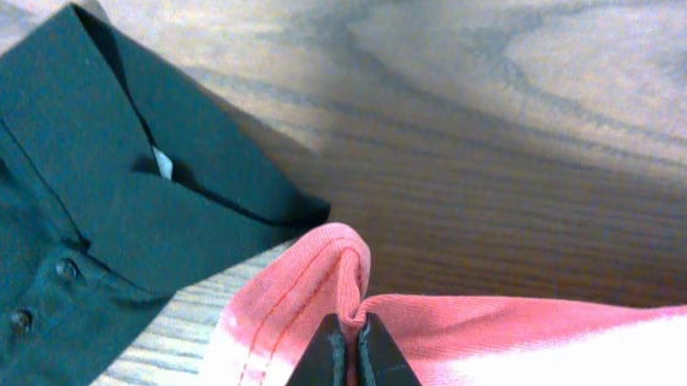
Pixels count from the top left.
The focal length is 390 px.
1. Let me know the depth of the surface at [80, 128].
20.1 cm
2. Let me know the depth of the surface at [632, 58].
20.3 cm
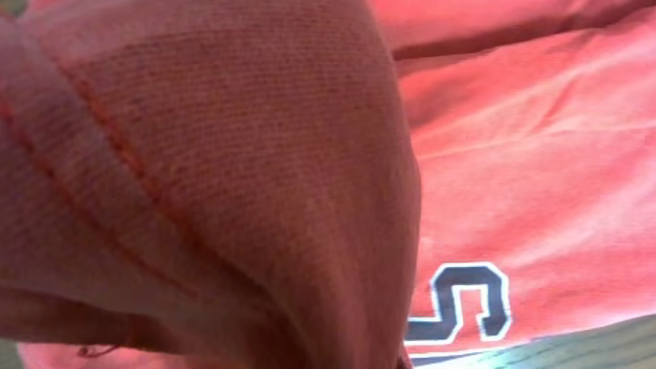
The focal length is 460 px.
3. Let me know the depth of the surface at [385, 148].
9.0 cm
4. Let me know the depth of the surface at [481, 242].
18.0 cm
